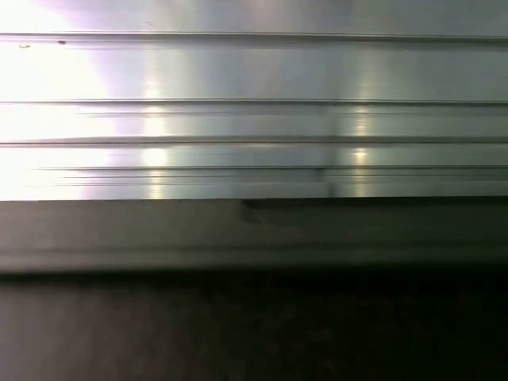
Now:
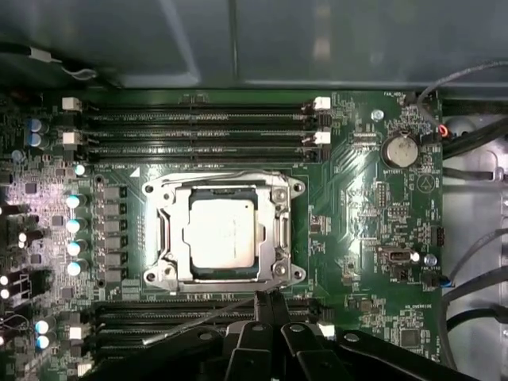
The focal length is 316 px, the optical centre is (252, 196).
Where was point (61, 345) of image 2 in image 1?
out of view
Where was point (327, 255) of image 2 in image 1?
out of view
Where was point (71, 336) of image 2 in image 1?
out of view
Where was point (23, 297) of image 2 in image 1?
out of view
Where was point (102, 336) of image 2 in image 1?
out of view
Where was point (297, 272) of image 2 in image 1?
out of view
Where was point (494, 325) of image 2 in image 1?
out of view
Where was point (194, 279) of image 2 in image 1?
out of view
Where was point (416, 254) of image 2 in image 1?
out of view
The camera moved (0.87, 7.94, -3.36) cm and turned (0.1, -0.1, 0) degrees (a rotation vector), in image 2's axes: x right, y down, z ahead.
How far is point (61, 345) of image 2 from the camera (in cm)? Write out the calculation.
In image 1: out of view, so can't triangulate
Depth by eye ≈ 19.9 cm
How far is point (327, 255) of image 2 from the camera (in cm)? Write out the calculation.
In image 1: out of view, so can't triangulate
Depth by eye ≈ 20.3 cm
